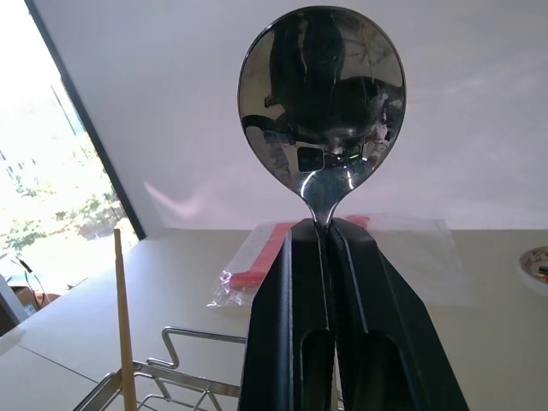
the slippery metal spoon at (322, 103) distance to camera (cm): 9.7
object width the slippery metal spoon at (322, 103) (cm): 5.0
